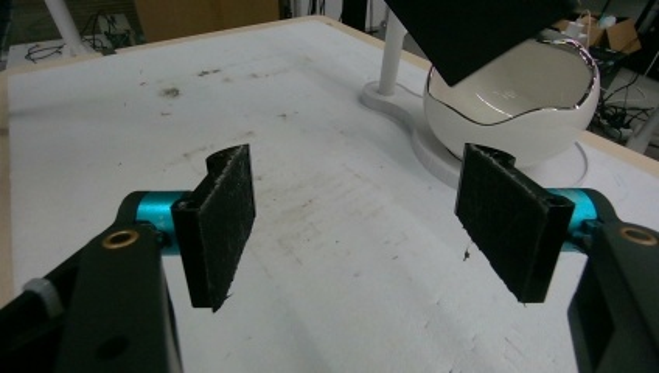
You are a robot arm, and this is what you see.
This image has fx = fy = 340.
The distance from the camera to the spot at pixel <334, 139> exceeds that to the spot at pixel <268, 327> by sixteen centimetres.
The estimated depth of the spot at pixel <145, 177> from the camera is thirty centimetres.
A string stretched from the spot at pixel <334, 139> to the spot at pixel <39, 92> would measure thirty-eight centimetres.
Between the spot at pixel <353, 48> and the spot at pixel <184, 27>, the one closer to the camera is the spot at pixel <353, 48>.
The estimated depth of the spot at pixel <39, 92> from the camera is forty-two centimetres.
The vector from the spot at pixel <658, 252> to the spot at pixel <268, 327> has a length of nineteen centimetres.
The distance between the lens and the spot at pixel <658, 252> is six centimetres.
